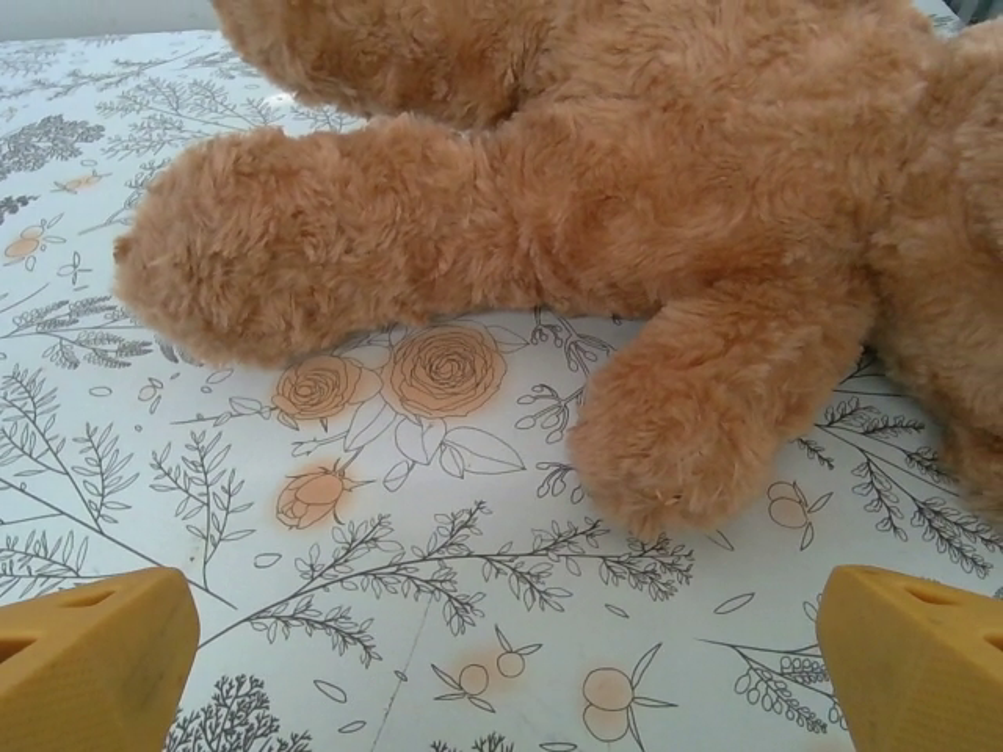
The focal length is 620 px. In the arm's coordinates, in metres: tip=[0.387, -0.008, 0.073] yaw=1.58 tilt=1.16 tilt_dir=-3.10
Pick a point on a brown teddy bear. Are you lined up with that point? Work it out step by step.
Brown teddy bear: pixel (626, 204)
Spot straight below the gripper: (525, 693)
Gap right in the picture ~ 0.031 m
Gap up in the picture ~ 0.103 m
Picture right, in the arm's axes = (cos(yaw), sin(yaw)) = (cos(1.58), sin(1.58)) = (-0.009, 1.000)
Picture up, in the arm's axes = (-sin(yaw), cos(yaw)) = (-1.000, -0.009)
Move = gap right * picture right + gap up * picture up = 0.031 * (-0.009, 1.000) + 0.103 * (-1.000, -0.009) = (-0.103, 0.030) m
Target = tip + move = (0.387, -0.008) + (-0.103, 0.030) = (0.284, 0.022) m
Length of the move = sqrt((-0.103)**2 + 0.030**2) = 0.107 m
Lined up (within 0.02 m)? 0.107 >= 0.02, so no
